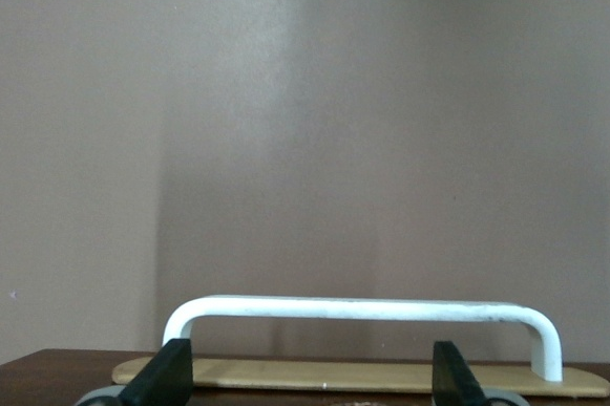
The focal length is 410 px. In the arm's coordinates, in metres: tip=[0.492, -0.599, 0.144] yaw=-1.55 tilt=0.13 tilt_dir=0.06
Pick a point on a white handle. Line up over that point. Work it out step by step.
White handle: pixel (547, 350)
Where the gripper would land: (327, 297)
Gap right in the image ≈ 0.100 m
Gap up in the image ≈ 0.000 m
Image right, in the arm's axes = (cos(yaw), sin(yaw)) = (cos(-1.55), sin(-1.55)) = (0.021, -1.000)
Image up, in the arm's axes = (-sin(yaw), cos(yaw)) = (1.000, 0.021)
Move = gap right * image right + gap up * image up = 0.100 * (0.021, -1.000) + 0.000 * (1.000, 0.021) = (0.002, -0.100) m
Target = tip + move = (0.492, -0.599) + (0.002, -0.100) = (0.494, -0.699) m
Length of the move = sqrt(0.002^2 + (-0.100)^2) = 0.100 m
Lined up already (within 0.02 m)? 0.100 >= 0.02, so no
